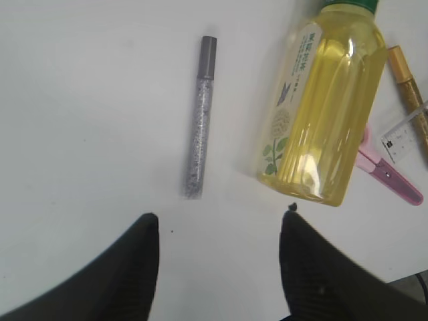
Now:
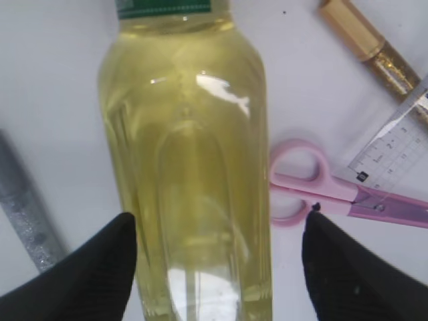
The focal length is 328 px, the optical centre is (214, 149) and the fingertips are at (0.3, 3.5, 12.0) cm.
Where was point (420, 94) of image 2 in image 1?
[421, 111]
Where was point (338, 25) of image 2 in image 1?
[395, 60]
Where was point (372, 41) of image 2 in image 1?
[408, 73]
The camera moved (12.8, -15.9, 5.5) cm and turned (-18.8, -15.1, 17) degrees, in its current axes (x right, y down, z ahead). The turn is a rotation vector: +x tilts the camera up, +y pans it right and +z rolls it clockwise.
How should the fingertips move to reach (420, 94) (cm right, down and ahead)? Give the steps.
Same point in image 1: (421, 111)
Lens distortion: small
With the camera's turn undone = (421, 111) rotated by (18.8, 15.1, -17) degrees = (569, -140)
Shift in y = -140 - 94 = -234 px
Pixels from centre = -140 - 149 = -289 px
Depth = (focal length · move down - pixels from centre · move ahead) / shift = (328 · (-15.9) - (-289) · 5.5) / (-234) = (-5215.2 - (-1589.5)) / (-234) = -3625.7 / (-234) = 15.5 cm
Right of the camera = (x - centre x) · depth / focal length = (420 - 214) · 15.5 / 328 = 9.7 cm
Down from the camera = (y - centre y) · depth / focal length = (94 - 149) · 15.5 / 328 = -2.6 cm
Offset = (right, down, depth) - fingertips = (9.7, -2.6, 15.5) - (0.3, 3.5, 12.0) = (9.4, -6.1, 3.5) cm
Between the fingers? no
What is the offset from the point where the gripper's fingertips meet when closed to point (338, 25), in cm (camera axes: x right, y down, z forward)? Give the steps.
Same point in image 1: (395, 60)
Lens distortion: small
With the camera's turn undone = (395, 60) rotated by (18.8, 15.1, -17) degrees = (519, -207)
Shift in y = -207 - 25 = -232 px
Pixels from centre = -207 - 149 = -356 px
Depth = (focal length · move down - pixels from centre · move ahead) / shift = (328 · (-15.9) - (-356) · 5.5) / (-232) = (-5215.2 - (-1958)) / (-232) = -3257.2 / (-232) = 14.0 cm
Right of the camera = (x - centre x) · depth / focal length = (338 - 214) · 14.0 / 328 = 5.3 cm
Down from the camera = (y - centre y) · depth / focal length = (25 - 149) · 14.0 / 328 = -5.3 cm
Offset = (right, down, depth) - fingertips = (5.3, -5.3, 14.0) - (0.3, 3.5, 12.0) = (5.0, -8.8, 2.0) cm
Between the fingers? no
